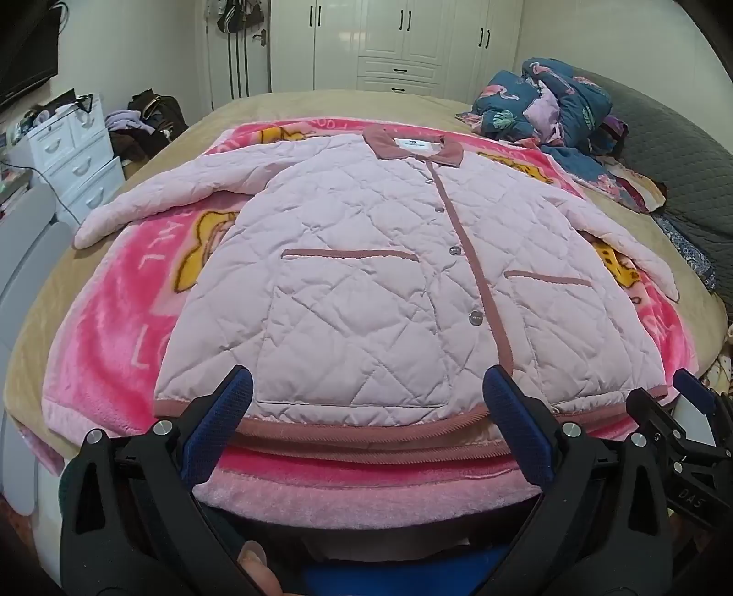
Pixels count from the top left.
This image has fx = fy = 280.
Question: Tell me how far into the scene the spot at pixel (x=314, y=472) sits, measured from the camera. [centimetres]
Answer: 17.6 centimeters

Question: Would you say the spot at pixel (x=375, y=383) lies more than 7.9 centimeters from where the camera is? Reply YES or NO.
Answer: YES

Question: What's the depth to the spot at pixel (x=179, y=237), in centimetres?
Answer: 35.4 centimeters

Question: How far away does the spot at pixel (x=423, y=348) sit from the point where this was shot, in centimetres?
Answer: 21.7 centimeters

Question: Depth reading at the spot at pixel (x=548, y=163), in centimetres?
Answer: 74.2 centimeters

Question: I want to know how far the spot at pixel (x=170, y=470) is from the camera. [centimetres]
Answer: 4.8 centimeters

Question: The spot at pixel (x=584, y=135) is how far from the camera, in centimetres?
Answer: 79.1 centimeters

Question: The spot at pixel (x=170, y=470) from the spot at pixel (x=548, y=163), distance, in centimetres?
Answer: 108.0 centimeters

